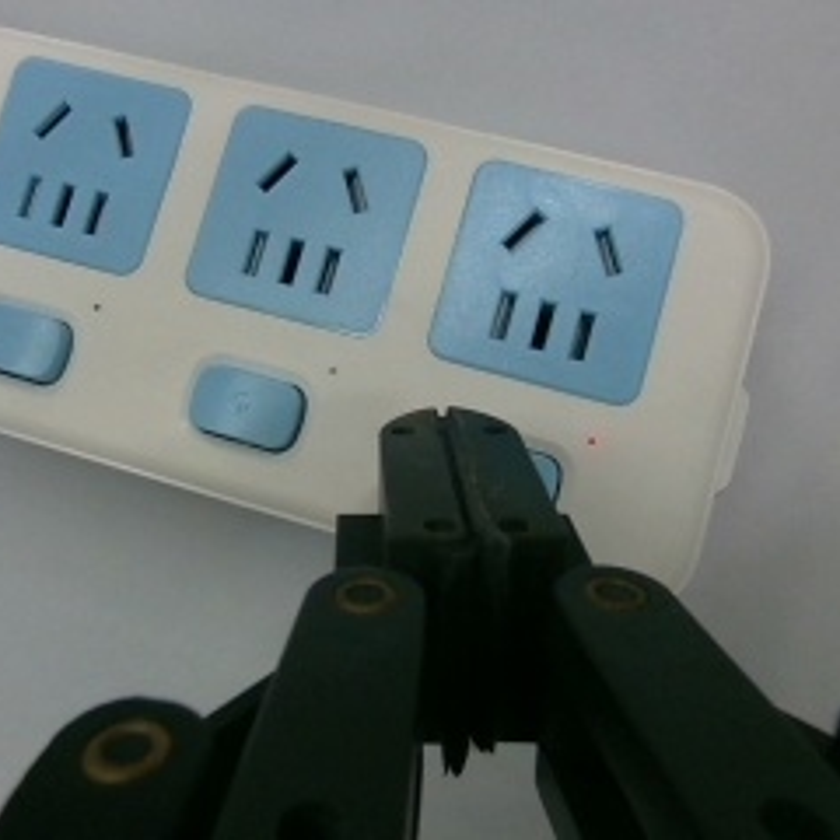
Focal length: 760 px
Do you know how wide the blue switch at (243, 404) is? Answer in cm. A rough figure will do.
Approx. 1 cm
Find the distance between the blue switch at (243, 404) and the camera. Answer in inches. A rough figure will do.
Approx. 5 in
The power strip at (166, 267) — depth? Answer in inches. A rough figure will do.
Approx. 5 in
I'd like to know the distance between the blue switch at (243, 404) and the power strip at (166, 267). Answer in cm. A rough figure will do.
Approx. 3 cm
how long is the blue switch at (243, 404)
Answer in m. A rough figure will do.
Approx. 0.02 m
